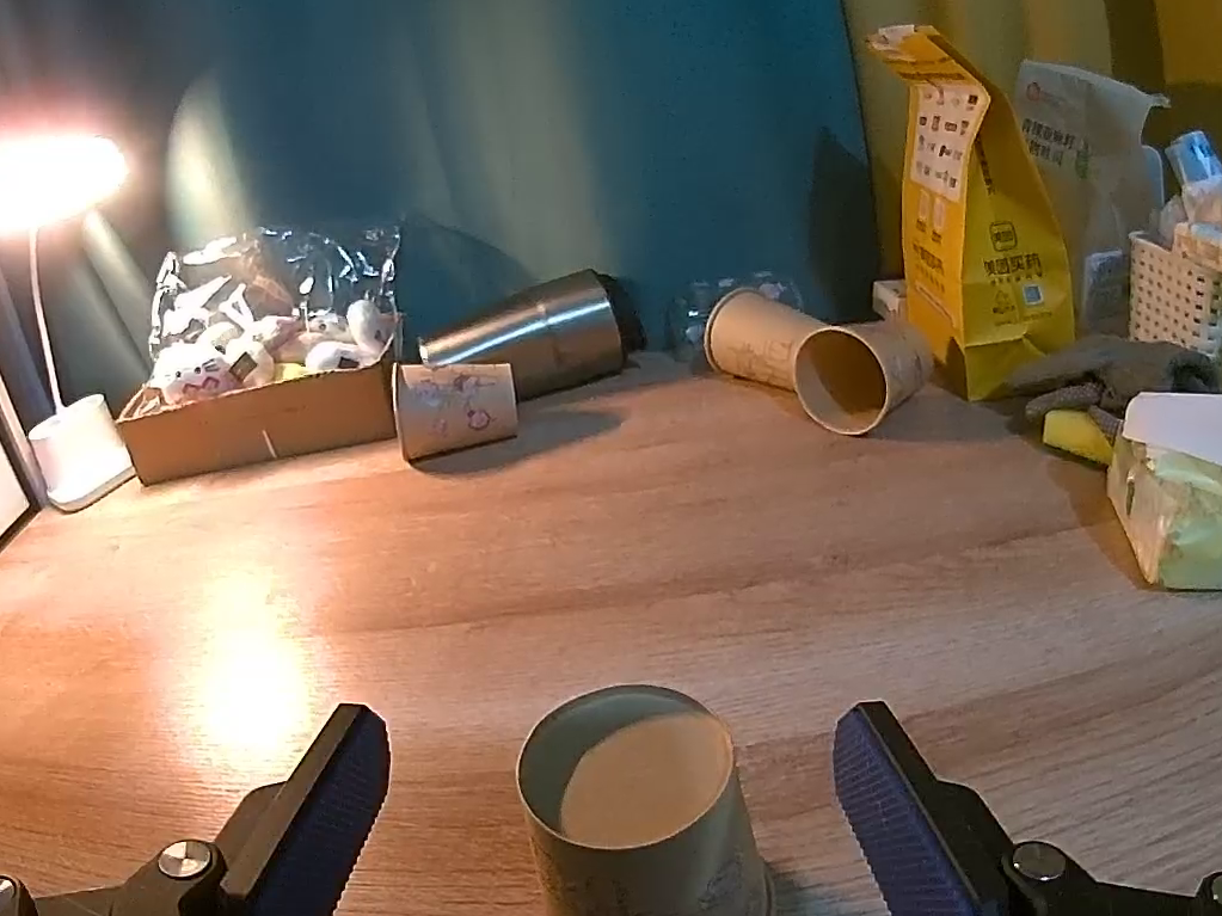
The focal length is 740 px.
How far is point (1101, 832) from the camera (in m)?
0.197
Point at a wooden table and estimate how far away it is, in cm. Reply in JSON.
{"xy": [742, 558], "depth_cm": 36.9}
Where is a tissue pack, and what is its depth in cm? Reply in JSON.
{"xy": [1220, 510], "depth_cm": 25.2}
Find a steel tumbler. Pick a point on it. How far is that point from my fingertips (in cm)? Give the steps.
Where the fingertips would meet: pixel (616, 716), depth ≈ 12.9 cm
Steel tumbler: pixel (533, 337), depth ≈ 55.4 cm
Ahead = object depth − fingertip depth = 55.4 − 12.9 = 42.5 cm
Right of the fingertips ≈ -6.0 cm
Down from the fingertips ≈ -17.2 cm
Total distance = √(ahead² + right² + down²) = √(42.5² + (-6.0)² + (-17.2)²) = 46.2 cm
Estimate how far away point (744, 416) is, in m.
0.505
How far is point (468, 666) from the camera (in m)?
0.330
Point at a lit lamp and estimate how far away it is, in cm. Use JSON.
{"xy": [37, 182], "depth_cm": 44.7}
